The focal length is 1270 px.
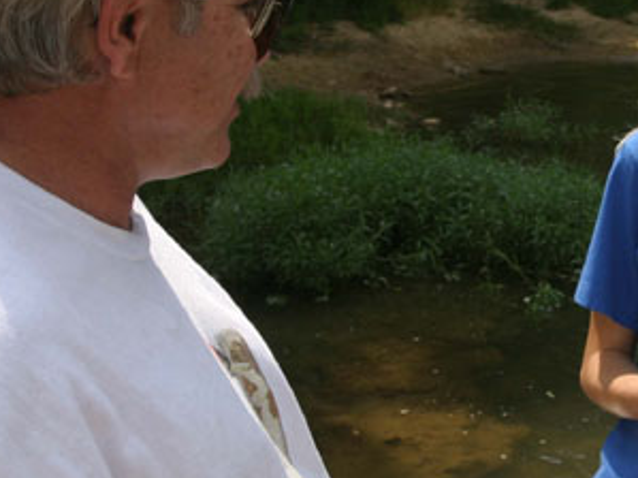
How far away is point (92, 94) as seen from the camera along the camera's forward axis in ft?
3.88

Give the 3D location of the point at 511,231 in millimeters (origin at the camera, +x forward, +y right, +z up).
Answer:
(7033, 1069, 42)

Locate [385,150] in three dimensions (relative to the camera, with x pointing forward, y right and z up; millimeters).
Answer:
(7840, 409, 544)

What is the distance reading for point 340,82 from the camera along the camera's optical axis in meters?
13.8

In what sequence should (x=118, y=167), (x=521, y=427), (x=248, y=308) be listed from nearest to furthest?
(x=118, y=167)
(x=521, y=427)
(x=248, y=308)

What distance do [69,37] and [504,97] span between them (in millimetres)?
12861

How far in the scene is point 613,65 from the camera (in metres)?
16.5

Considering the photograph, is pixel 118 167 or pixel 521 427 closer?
pixel 118 167

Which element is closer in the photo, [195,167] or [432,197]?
[195,167]

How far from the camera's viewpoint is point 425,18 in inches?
662

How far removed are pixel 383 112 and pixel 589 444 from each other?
309 inches

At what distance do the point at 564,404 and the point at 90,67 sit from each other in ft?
14.8

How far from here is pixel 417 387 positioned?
563 cm

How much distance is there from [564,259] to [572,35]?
37.9 feet

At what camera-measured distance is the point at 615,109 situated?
12866 millimetres

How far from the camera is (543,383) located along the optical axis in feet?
18.5

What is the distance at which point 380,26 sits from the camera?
1594 cm

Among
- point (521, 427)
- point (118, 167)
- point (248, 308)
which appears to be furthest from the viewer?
point (248, 308)

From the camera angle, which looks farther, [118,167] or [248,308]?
[248,308]

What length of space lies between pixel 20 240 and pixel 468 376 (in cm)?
475

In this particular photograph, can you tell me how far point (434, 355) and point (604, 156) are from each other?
495cm

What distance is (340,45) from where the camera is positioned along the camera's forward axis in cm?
1486

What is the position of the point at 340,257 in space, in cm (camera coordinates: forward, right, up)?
(677, 12, -10)
